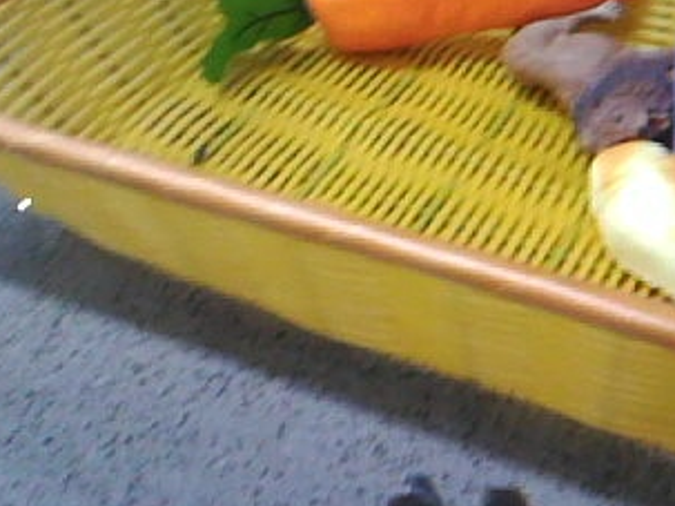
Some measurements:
closest to cam between the point at x=219, y=313 and the point at x=299, y=219?

the point at x=299, y=219

Which one is less deep in the scene, the point at x=551, y=346 or the point at x=59, y=279?

the point at x=551, y=346

In this picture, how far from the camera is the point at x=137, y=39?

approximately 43.5 cm

dist the point at x=299, y=219 to the point at x=137, y=39?

approximately 20.2 cm

Along the optical axis, what's the offset from the point at x=7, y=500 to the point at x=353, y=10?

approximately 16.4 cm

For the log: distance between the point at x=353, y=10 and the point at x=59, y=279?

approximately 16.9 cm

